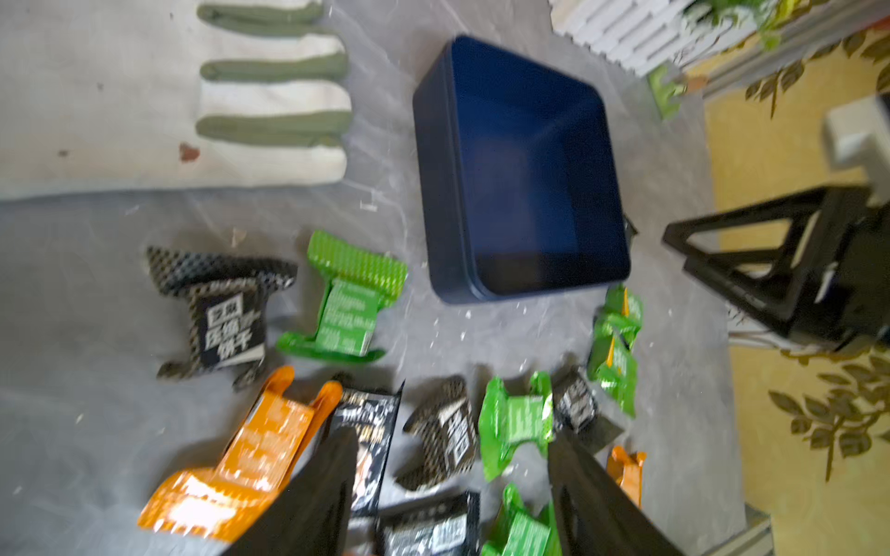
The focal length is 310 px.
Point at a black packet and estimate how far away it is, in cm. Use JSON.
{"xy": [431, 527], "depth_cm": 20.9}
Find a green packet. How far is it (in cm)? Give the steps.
Location: (363, 276)
Edges: (327, 361), (362, 250)
Apparent size = √((362 − 327)² + (361 − 250)²) = 116 px
Physical size ≈ 7.5 cm
Distance from the camera = focal length × physical size ÷ apparent size = 310 × 7.5 ÷ 116 = 20.0 cm
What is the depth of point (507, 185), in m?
0.308
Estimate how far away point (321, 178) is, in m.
0.211
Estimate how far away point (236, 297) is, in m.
0.170
